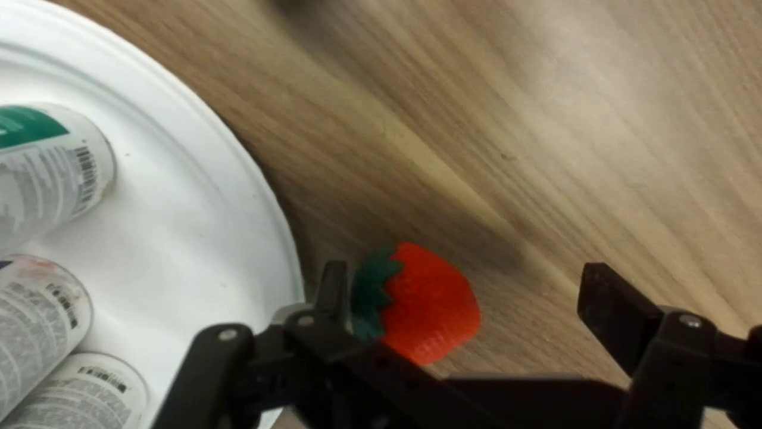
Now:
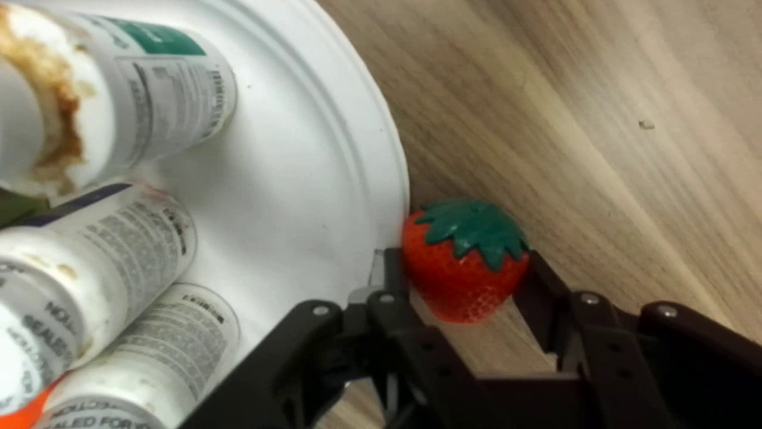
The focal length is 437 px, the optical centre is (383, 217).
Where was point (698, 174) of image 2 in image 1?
[566, 196]
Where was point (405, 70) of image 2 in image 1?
[268, 128]
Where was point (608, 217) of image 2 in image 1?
[490, 245]
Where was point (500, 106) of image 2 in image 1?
[366, 153]
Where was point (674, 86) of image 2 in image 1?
[527, 118]
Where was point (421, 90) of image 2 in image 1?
[287, 145]
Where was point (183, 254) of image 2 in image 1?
[74, 326]
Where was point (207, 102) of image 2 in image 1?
[70, 182]
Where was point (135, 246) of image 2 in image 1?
[7, 333]
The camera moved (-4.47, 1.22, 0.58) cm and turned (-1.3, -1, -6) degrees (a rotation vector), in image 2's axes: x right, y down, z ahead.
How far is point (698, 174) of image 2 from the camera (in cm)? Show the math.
Match in image 1: (566, 196)
Lens distortion: small
With the camera's turn undone = (566, 196) rotated by (1.3, 1, 6) degrees = (577, 206)
Shift in x = 577 - 698 = -121 px
Pixels from centre = 577 - 383 = 194 px
Depth = (focal length · move right - pixels from centre · move ahead) / shift = (437 · (-4.47) - 194 · 0.58) / (-121) = (-1953.39 - 112.52) / (-121) = -2065.91 / (-121) = 17.1 cm
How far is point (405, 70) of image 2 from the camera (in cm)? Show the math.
Match in image 1: (268, 128)
Lens distortion: small
With the camera's turn undone = (268, 128) rotated by (1.3, 1, 6) degrees = (286, 107)
Shift in x = 286 - 405 = -119 px
Pixels from centre = 286 - 383 = -97 px
Depth = (focal length · move right - pixels from centre · move ahead) / shift = (437 · (-4.47) - (-97) · 0.58) / (-119) = (-1953.39 - (-56.26)) / (-119) = -1897.13 / (-119) = 15.9 cm
